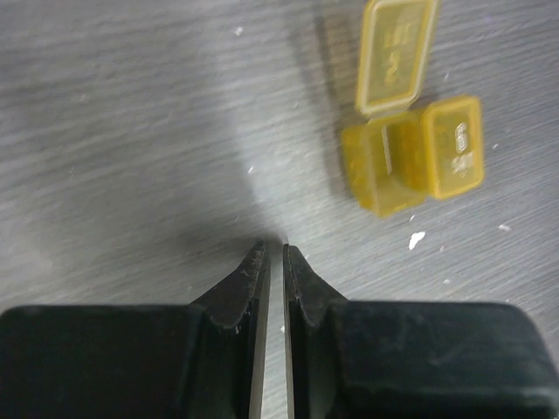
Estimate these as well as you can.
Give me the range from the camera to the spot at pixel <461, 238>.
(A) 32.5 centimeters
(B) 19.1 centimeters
(B) 19.1 centimeters
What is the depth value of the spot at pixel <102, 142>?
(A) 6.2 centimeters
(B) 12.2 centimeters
(B) 12.2 centimeters
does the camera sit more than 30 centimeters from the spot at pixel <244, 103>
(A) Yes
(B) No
(B) No
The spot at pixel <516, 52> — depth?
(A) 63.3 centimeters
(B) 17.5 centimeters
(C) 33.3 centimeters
(B) 17.5 centimeters
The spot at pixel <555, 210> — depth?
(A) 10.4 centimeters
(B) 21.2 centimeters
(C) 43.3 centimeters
(B) 21.2 centimeters
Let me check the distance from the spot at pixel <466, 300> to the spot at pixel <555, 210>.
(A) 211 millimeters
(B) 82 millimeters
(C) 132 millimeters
(B) 82 millimeters
